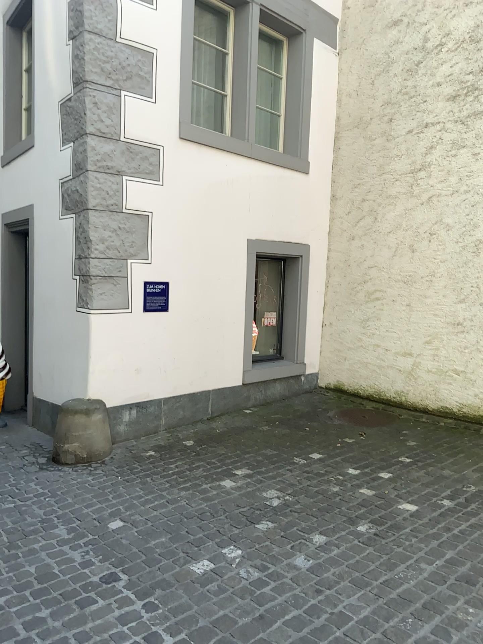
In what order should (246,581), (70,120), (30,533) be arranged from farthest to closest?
(70,120), (30,533), (246,581)

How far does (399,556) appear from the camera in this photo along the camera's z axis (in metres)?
2.74

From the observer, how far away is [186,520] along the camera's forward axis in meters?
3.19

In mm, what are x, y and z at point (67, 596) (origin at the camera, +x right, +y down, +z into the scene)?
(-800, 1266, 2467)

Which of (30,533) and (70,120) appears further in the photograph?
(70,120)

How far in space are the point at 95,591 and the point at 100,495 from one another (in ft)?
3.78

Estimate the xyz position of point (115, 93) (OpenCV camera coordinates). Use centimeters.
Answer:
(-106, -189, 449)

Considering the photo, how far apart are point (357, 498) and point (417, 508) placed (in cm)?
37

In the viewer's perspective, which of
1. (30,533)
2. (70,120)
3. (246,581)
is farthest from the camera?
(70,120)

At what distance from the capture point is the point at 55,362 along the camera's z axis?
498cm

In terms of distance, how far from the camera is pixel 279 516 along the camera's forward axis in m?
3.23

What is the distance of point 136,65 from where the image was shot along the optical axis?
4.61 m

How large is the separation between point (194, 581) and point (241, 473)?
141 centimetres

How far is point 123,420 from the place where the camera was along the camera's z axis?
16.4 feet

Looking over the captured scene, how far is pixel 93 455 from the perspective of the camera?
169 inches

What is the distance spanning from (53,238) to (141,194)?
3.04ft

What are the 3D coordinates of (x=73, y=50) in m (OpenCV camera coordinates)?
(-1.34, -2.14, 4.26)

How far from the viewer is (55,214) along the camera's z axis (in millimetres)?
4848

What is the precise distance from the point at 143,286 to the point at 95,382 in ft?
3.08

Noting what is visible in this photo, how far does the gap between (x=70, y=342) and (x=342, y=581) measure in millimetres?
3269

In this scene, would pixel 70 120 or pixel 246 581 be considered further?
pixel 70 120

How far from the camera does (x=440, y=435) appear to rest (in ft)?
16.2
